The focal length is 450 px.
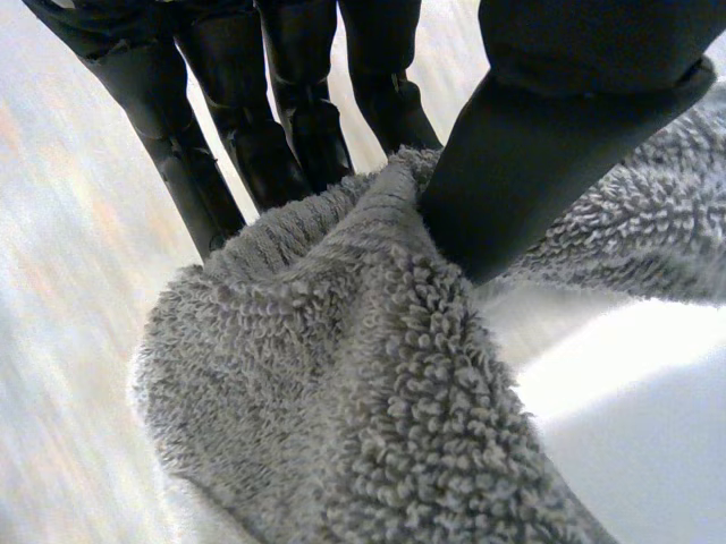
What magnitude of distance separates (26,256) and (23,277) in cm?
2.3

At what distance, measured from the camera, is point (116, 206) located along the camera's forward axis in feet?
1.71

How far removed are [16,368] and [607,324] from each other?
779 mm

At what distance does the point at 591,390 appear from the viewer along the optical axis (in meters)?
0.56

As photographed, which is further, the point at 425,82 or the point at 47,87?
the point at 425,82

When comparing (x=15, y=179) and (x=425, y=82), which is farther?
(x=425, y=82)

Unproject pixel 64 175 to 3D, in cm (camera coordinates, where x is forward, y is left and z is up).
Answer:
(51.0, 34.7, 11.7)

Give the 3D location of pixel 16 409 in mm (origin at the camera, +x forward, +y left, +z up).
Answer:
(494, 389, -150)

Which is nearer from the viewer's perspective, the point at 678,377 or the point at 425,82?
the point at 678,377

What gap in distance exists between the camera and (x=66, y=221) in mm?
509

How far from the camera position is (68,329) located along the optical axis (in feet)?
1.66

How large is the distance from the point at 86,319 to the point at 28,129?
22.6 centimetres

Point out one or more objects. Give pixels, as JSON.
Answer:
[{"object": "grey towel", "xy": [364, 397]}]

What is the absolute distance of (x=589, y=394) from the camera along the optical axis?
0.56m

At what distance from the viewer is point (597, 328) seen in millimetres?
666

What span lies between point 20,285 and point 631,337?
0.79 meters

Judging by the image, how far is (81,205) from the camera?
51.3 cm

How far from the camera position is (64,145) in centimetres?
51.0
